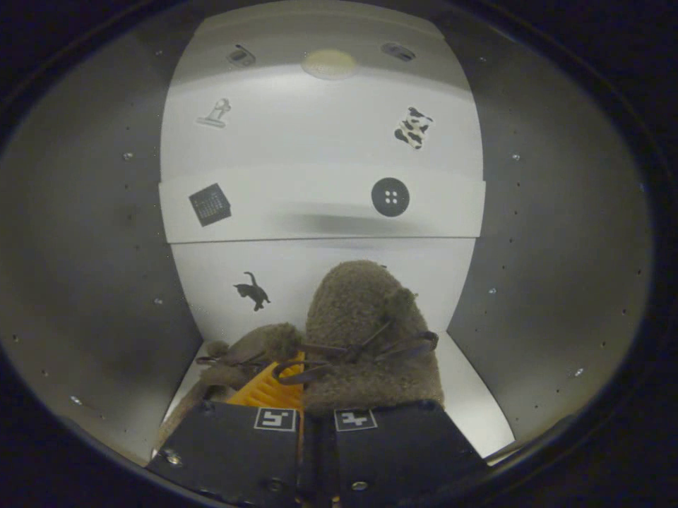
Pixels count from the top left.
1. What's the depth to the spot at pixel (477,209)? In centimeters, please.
About 22.3 centimeters.
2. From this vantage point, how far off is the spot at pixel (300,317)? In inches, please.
About 10.0 inches.
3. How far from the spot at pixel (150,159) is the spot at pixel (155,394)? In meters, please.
About 0.272 meters.
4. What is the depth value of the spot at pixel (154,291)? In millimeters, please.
About 173 millimeters.
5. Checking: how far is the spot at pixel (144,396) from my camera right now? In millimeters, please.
About 112 millimeters.
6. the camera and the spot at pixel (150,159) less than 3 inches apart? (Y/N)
N.
